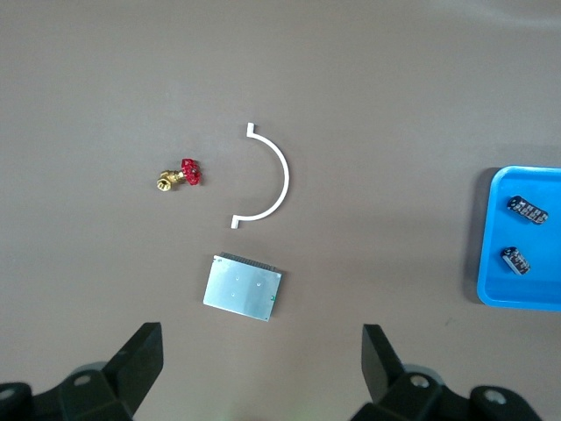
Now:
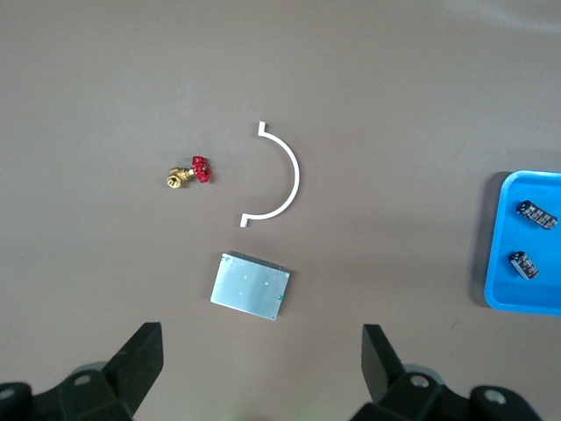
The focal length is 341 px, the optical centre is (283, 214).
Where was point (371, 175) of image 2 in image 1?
[361, 174]
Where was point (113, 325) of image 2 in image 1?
[107, 330]
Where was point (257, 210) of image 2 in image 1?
[247, 212]
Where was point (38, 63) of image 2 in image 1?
[26, 69]
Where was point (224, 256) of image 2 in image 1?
[216, 258]
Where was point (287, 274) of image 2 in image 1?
[278, 275]
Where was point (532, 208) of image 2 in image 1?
[522, 203]
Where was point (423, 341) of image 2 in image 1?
[418, 339]
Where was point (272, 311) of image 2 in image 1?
[264, 312]
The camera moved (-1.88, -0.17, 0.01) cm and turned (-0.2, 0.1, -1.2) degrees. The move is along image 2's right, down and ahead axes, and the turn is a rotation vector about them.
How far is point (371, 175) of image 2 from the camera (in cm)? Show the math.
Same point in image 1: (361, 174)
Lens distortion: small
With the camera's turn undone = (361, 174) rotated by (0.2, -0.1, 1.2) degrees = (361, 174)
Parallax in x = 361 - 371 = -10 px
Pixels from centre = 361 - 283 = 78 px
Depth = (focal length * move right - pixels from centre * move ahead) / parallax = (341 * (-1.88) - 78 * 0.01) / (-10) = (-641.08 - 0.78) / (-10) = -641.86 / (-10) = 64.2 cm
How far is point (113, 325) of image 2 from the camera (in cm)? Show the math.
Same point in image 1: (107, 330)
Lens distortion: small
With the camera's turn undone = (107, 330) rotated by (0.2, -0.1, 1.2) degrees = (104, 325)
Parallax in x = 104 - 113 = -9 px, too small to triangulate
Depth ~ 69.7 cm
